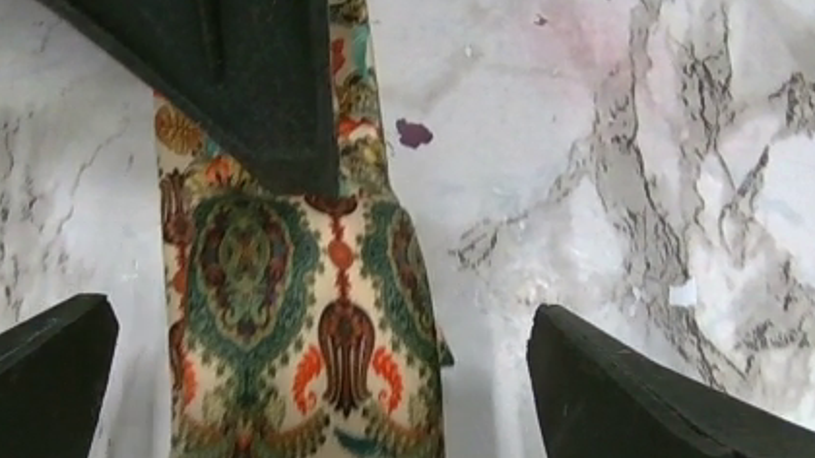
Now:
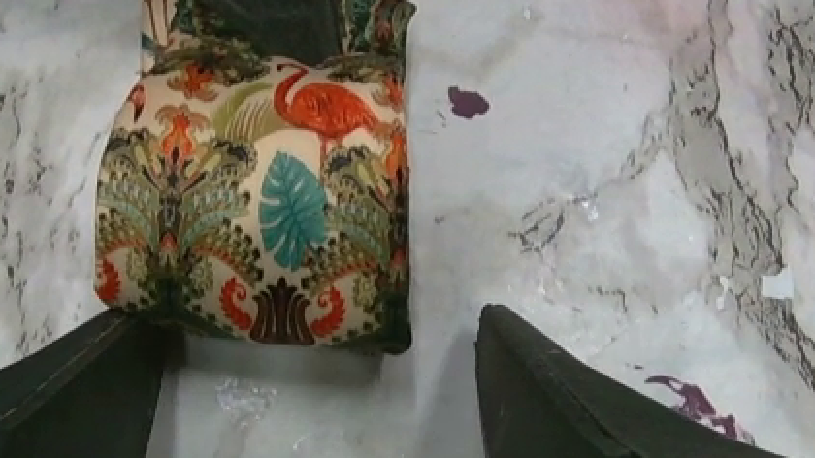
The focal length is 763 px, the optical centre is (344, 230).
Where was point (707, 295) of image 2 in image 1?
[621, 304]
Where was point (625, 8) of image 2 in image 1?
[556, 45]
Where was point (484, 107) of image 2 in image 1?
[428, 138]
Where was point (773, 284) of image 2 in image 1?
[679, 293]
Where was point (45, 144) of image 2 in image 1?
[36, 175]
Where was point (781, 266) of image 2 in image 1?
[686, 278]
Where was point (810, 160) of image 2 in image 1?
[715, 182]
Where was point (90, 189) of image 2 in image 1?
[80, 217]
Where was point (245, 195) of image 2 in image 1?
moved
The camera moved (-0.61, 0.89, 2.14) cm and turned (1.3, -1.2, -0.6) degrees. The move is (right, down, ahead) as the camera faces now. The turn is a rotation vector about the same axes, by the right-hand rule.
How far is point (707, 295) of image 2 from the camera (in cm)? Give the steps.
Match in image 1: (621, 304)
Lens distortion: small
With the camera's turn undone = (621, 304) rotated by (-1.3, 1.2, 0.6) degrees = (639, 325)
Disparity in x = 639 - 707 = -68 px
Pixels from centre = 639 - 344 = 295 px
Depth = (focal length * move right - pixels from centre * move ahead) / disparity = (763 * (-0.61) - 295 * 2.14) / (-68) = (-465.43 - 631.3) / (-68) = -1096.73 / (-68) = 16.1 cm
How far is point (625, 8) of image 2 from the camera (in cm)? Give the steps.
Match in image 1: (556, 45)
Lens distortion: small
With the camera's turn undone = (556, 45) rotated by (-1.3, 1.2, 0.6) degrees = (574, 64)
Disparity in y = 64 - 8 = 56 px
Pixels from centre = 64 - 230 = -166 px
Depth = (focal length * move down - pixels from centre * move ahead) / disparity = (763 * 0.89 - (-166) * 2.14) / 56 = (679.07 - (-355.24)) / 56 = 1034.31 / 56 = 18.5 cm
